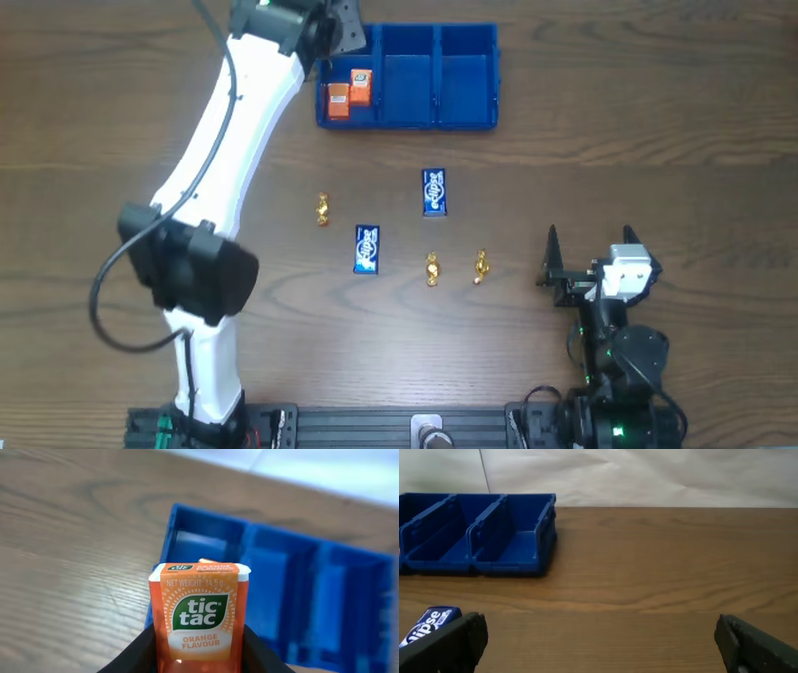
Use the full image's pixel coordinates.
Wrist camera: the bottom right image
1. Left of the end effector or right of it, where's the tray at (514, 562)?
left
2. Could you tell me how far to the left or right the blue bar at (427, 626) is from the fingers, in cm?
19.1 cm to the left
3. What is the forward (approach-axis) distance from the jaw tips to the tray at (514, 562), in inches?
8.4 in
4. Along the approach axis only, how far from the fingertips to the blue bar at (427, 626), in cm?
8.3 cm
